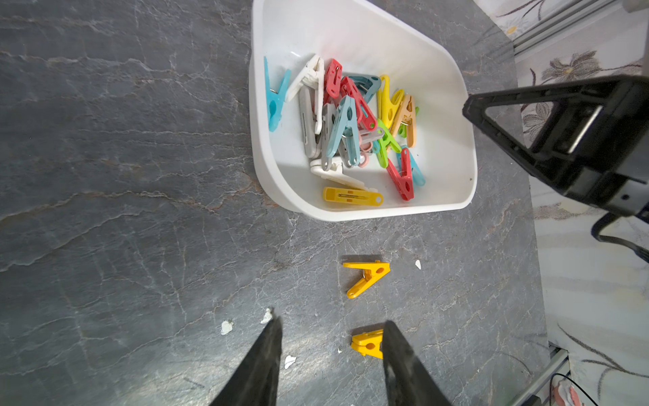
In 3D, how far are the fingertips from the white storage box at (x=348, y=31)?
Around 22.0 cm.
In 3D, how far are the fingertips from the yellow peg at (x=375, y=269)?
Around 14.1 cm.
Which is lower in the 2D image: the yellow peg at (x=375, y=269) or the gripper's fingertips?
The gripper's fingertips.
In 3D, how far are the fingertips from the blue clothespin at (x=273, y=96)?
Around 16.6 cm.
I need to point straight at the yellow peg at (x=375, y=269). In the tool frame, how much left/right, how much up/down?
Right 4.6 cm, then down 7.2 cm.
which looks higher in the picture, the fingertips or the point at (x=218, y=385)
The fingertips.
